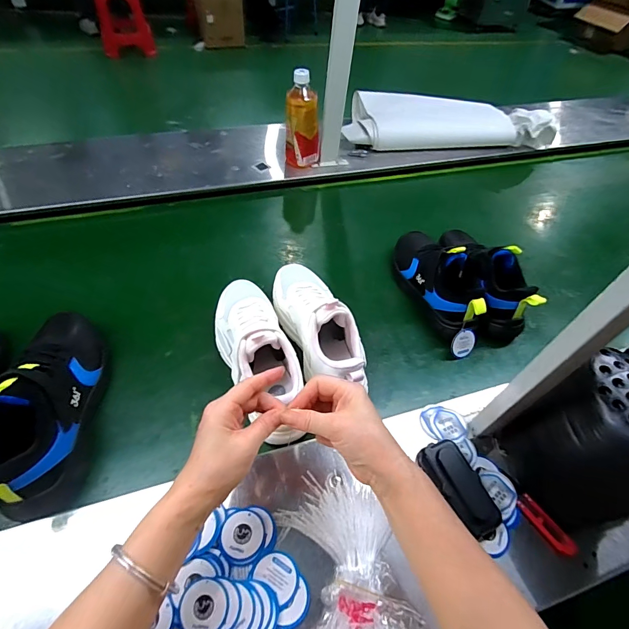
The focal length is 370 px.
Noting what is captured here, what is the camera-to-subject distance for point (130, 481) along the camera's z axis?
0.460 metres

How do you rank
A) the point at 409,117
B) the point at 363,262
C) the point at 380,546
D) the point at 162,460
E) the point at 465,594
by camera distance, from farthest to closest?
1. the point at 409,117
2. the point at 363,262
3. the point at 162,460
4. the point at 380,546
5. the point at 465,594

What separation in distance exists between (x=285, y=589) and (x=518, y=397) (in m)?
0.315

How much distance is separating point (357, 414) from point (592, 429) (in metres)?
0.250

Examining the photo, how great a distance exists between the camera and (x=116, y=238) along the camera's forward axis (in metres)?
0.692

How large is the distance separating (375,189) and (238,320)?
1.656 feet

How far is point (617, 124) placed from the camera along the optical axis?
1123mm

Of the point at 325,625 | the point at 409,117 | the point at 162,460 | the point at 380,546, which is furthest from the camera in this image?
the point at 409,117

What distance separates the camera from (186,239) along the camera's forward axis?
70.2cm

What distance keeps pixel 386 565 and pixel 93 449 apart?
37.4cm

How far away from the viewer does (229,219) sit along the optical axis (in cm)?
74.6

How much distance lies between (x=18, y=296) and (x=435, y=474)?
2.212ft

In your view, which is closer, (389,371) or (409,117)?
(389,371)

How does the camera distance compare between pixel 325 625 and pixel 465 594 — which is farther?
pixel 325 625

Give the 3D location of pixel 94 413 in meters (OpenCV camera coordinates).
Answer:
(-0.296, 0.133, 0.498)

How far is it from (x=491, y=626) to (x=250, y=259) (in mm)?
593

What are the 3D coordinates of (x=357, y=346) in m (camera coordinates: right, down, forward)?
(0.058, 0.043, 0.502)

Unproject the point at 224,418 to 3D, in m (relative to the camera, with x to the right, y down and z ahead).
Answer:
(-0.082, 0.095, 0.339)

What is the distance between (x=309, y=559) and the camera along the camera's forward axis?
402 mm

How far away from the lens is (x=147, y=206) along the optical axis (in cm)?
76.4

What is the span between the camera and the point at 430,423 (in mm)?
505

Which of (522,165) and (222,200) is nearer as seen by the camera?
(222,200)

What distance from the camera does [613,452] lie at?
0.366m
